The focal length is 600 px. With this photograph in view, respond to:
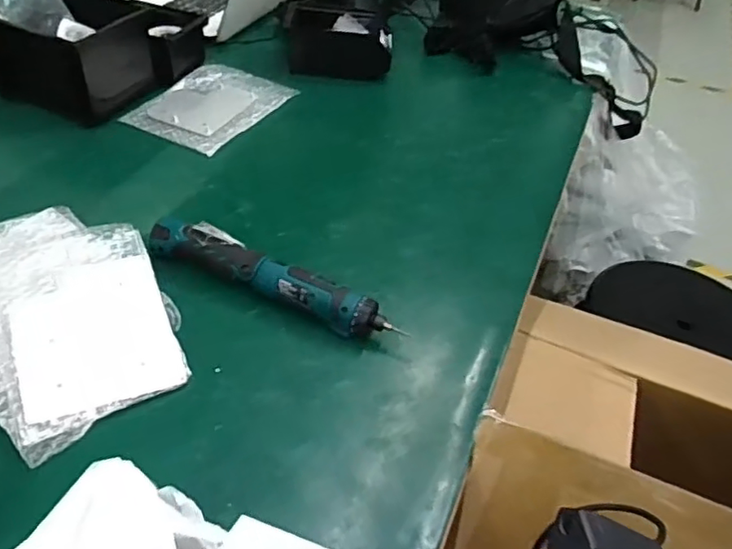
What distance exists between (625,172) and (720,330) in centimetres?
34.8

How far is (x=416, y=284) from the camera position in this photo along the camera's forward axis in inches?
25.34

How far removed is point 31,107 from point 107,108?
0.107 metres

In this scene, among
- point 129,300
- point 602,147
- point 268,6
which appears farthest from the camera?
point 602,147

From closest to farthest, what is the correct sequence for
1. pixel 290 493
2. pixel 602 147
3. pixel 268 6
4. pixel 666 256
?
pixel 290 493, pixel 268 6, pixel 602 147, pixel 666 256

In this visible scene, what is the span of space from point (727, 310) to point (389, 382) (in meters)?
0.836

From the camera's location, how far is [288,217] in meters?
0.708

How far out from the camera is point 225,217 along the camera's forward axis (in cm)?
69.9

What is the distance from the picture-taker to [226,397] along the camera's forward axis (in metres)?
0.519

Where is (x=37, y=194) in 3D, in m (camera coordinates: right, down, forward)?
(-0.398, -0.097, 0.709)

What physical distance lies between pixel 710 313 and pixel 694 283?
0.202 ft

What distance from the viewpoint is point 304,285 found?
571 millimetres

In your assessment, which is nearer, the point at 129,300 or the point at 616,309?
the point at 129,300

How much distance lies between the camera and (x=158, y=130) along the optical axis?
80.4 centimetres

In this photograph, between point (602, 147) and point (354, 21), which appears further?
point (602, 147)

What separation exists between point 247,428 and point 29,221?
33.6 centimetres

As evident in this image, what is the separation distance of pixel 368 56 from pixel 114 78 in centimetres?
39.3

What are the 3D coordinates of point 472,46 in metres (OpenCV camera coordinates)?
(0.183, -0.394, 1.035)

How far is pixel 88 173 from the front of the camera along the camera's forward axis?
0.738 m

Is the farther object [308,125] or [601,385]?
[308,125]

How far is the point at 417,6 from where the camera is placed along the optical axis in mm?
1147

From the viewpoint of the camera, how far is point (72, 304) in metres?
0.531

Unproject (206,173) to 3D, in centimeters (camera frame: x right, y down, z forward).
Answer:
(-20.2, -12.8, 74.7)
